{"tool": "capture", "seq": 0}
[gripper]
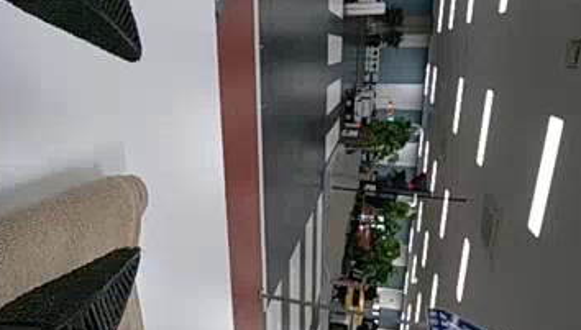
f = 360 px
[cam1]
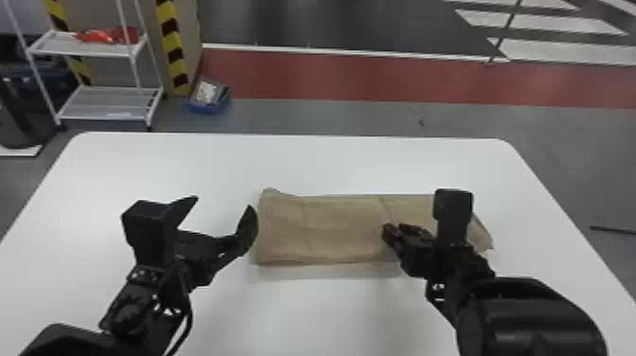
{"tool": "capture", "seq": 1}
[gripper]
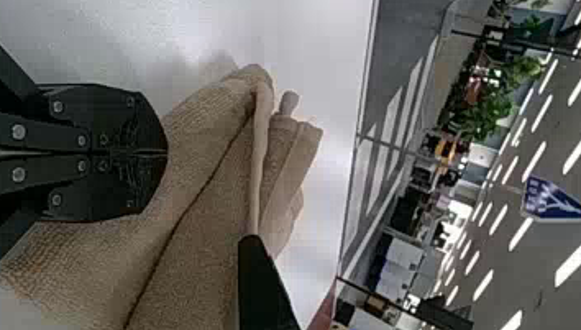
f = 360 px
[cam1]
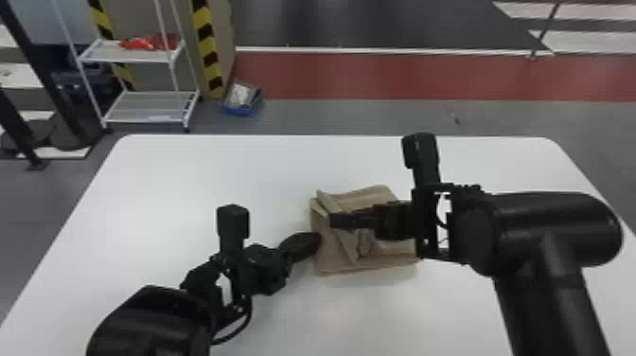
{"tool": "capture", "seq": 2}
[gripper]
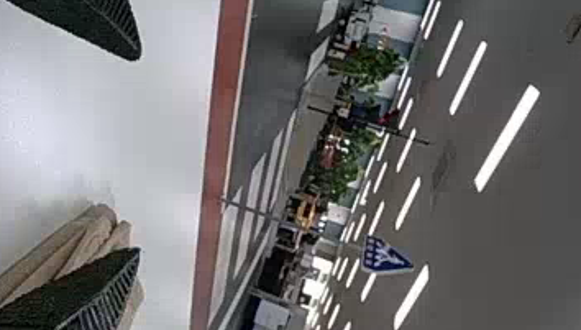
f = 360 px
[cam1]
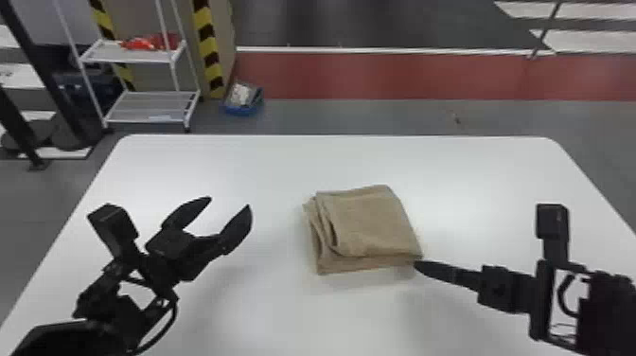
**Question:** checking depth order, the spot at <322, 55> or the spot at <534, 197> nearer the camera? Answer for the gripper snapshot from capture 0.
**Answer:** the spot at <534, 197>

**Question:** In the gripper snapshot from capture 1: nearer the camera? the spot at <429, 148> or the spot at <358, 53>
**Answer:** the spot at <358, 53>

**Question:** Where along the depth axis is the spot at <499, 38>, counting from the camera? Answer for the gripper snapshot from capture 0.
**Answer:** 5.52 m

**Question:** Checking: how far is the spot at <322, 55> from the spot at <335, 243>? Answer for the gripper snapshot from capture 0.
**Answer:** 4.88 m

